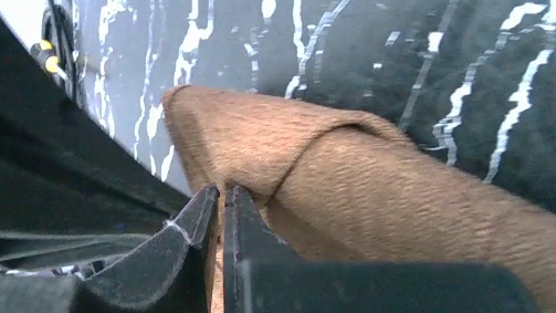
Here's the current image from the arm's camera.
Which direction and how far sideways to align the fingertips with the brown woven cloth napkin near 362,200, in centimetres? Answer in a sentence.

The left-right offset of the brown woven cloth napkin near 362,200 with respect to the end effector is 3.6 cm to the right.

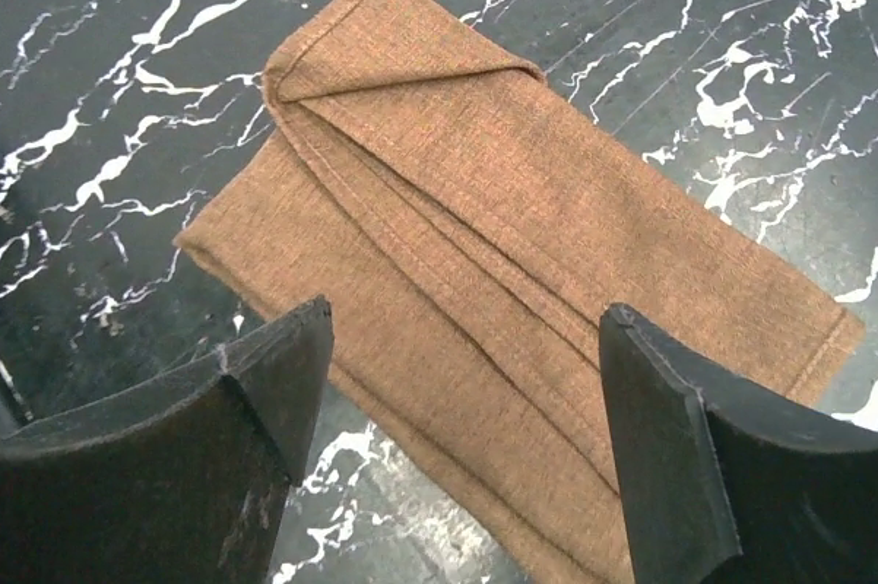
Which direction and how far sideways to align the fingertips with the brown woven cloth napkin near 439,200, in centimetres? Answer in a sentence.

The left-right offset of the brown woven cloth napkin near 439,200 with respect to the end effector is 1.3 cm to the left.

